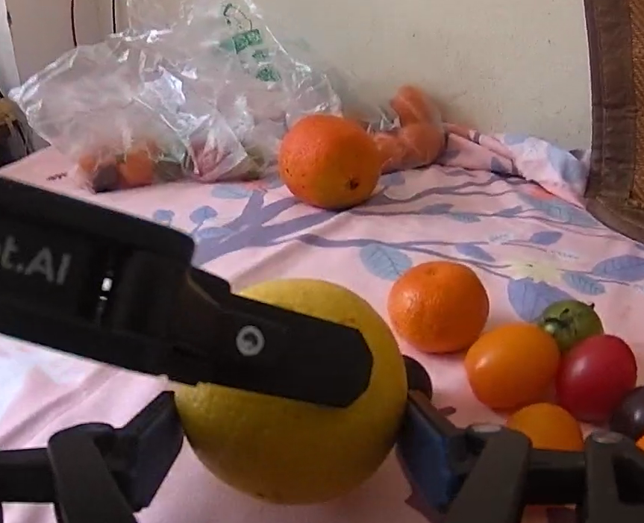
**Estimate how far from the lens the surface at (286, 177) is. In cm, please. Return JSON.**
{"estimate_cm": 37.4}

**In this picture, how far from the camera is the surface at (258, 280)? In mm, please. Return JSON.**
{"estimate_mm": 285}

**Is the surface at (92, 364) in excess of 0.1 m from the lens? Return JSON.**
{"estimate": true}

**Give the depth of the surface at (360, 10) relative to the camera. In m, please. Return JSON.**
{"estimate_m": 0.492}

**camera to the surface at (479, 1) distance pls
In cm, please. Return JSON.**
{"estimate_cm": 41.9}

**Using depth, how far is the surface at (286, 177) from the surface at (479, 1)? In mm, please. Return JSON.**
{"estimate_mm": 229}

